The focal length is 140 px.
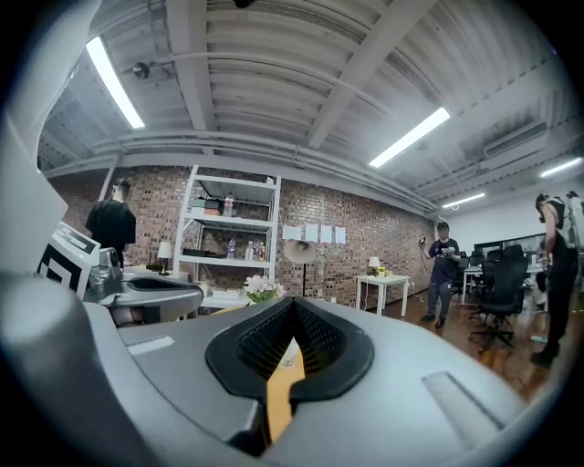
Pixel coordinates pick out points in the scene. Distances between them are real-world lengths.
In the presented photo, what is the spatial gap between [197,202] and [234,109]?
1.413 metres

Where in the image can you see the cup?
(288, 353)

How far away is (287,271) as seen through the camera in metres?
1.971

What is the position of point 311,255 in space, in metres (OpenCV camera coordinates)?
(0.078, 0.116, 0.606)

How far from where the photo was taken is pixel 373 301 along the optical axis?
2.320 meters

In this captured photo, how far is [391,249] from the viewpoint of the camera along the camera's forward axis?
267.2 cm

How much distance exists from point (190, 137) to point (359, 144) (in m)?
2.720

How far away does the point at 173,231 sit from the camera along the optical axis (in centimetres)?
157.1

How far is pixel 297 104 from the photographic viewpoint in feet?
4.620

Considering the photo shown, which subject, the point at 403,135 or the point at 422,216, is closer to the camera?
the point at 403,135

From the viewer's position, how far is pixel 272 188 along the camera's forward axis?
144.6 cm

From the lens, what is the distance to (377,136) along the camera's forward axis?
1733 mm

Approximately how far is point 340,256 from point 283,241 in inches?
40.53

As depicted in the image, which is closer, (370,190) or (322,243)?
(322,243)

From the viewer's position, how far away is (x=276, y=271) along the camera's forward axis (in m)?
1.923

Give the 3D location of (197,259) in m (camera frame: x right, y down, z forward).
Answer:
(-0.900, 0.275, 1.109)

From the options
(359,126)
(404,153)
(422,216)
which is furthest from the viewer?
(422,216)

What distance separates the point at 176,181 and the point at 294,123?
1.979 metres
